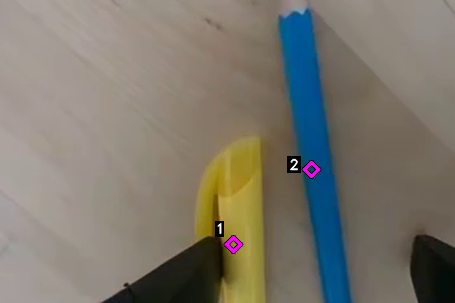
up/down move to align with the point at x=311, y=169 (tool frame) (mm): up 23
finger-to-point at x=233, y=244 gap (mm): 22
